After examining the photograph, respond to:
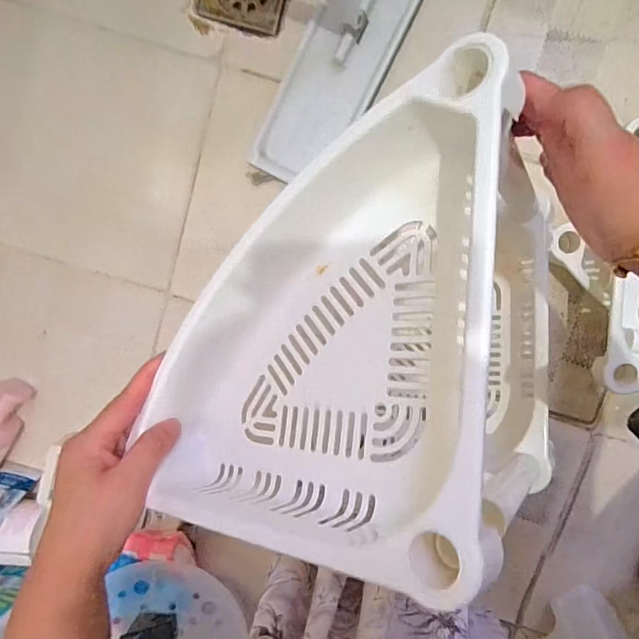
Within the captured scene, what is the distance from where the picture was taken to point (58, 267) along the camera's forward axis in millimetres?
688

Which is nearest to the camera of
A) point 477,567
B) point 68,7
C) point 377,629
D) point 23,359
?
point 477,567

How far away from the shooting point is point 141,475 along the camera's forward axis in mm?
326

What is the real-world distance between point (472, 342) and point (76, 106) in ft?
2.137

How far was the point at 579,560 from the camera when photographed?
58.9 centimetres

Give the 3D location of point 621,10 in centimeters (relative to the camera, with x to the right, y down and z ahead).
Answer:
(36.1, -36.5, 54.2)

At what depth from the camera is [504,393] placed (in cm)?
46.1

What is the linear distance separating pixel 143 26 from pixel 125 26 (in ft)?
0.069

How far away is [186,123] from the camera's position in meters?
0.641

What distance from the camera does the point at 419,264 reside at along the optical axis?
0.969ft

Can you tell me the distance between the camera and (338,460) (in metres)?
0.304

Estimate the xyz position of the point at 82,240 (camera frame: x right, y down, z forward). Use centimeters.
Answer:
(-31.6, -10.3, 67.8)

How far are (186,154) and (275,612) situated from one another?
21.81 inches

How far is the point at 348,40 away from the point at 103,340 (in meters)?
0.505

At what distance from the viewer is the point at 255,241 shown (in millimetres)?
324

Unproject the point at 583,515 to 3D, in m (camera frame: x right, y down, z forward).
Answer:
(0.365, 0.271, 0.586)

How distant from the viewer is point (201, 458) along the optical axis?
1.240 ft

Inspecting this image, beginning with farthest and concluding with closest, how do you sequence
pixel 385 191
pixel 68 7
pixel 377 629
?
pixel 68 7
pixel 385 191
pixel 377 629

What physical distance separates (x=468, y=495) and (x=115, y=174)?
0.633 meters

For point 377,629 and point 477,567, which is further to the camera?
point 377,629

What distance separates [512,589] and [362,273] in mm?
566

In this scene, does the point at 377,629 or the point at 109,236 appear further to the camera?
the point at 109,236

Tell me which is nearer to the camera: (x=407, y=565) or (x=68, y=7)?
(x=407, y=565)
